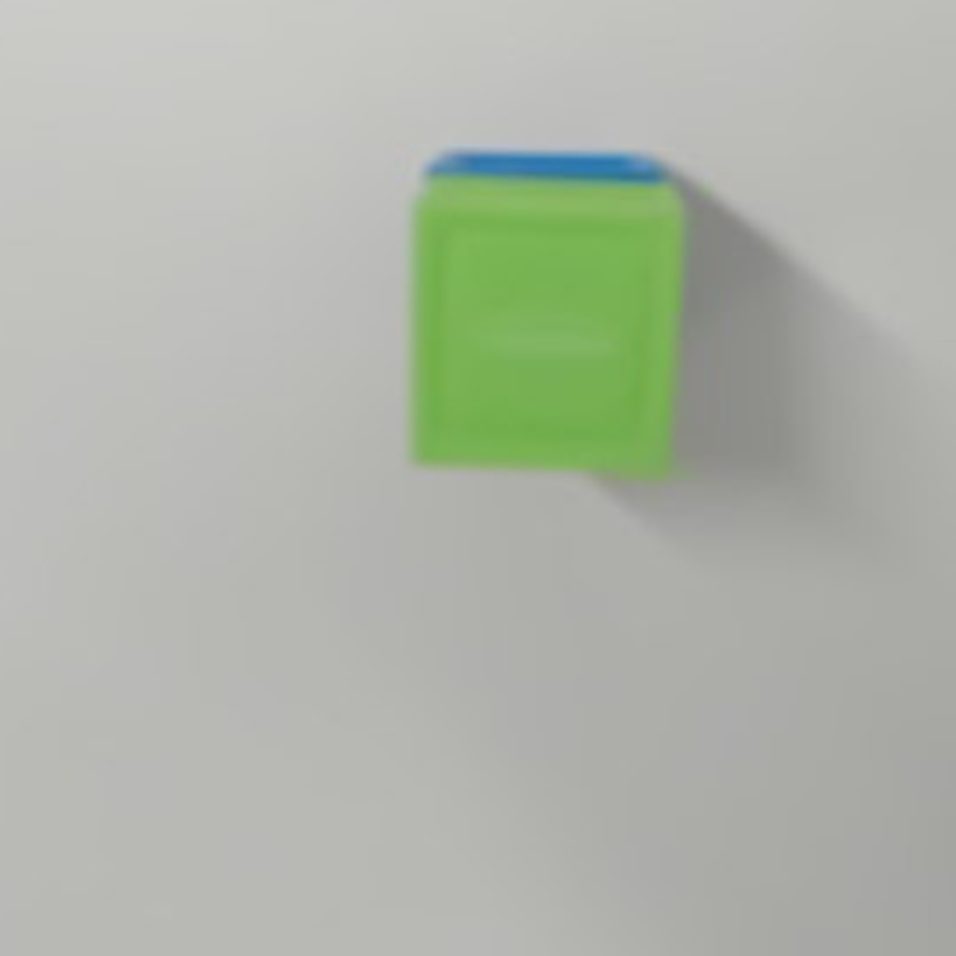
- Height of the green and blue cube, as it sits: 10 cm
